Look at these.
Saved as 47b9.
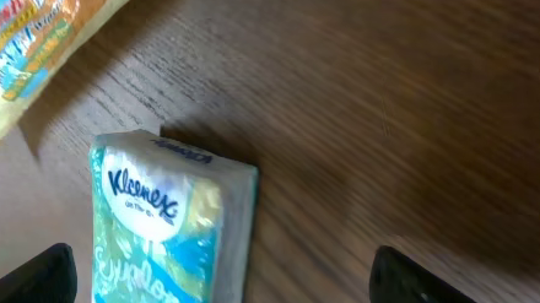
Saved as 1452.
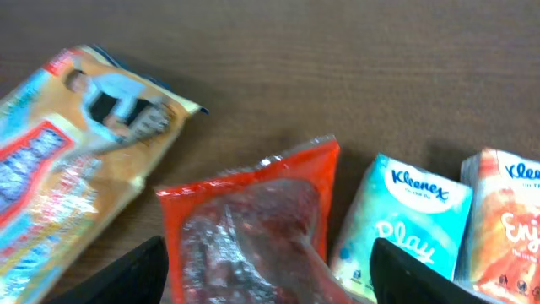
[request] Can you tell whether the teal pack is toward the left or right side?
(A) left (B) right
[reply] B
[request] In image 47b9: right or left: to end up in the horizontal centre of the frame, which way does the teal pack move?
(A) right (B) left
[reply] A
